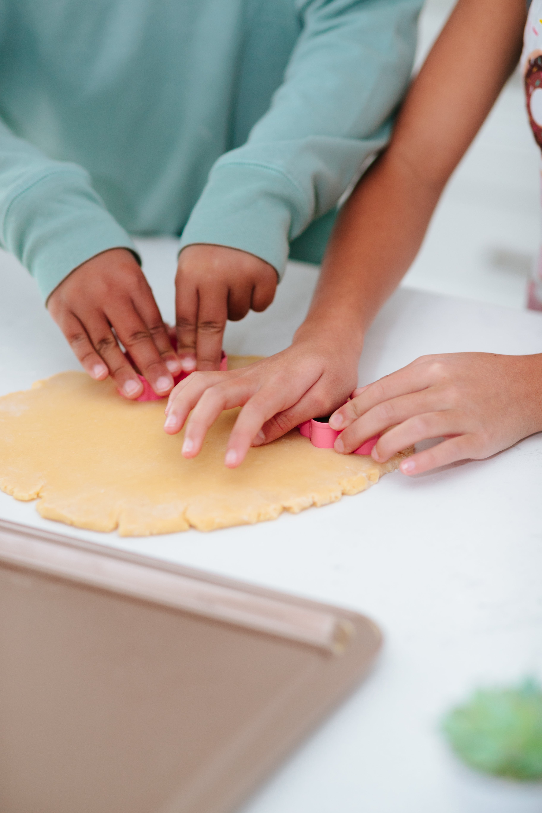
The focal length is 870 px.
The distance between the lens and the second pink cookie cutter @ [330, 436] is 56 cm.
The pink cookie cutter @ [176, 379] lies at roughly 63 cm from the camera.
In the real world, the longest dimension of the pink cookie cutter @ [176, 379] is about 8 cm.
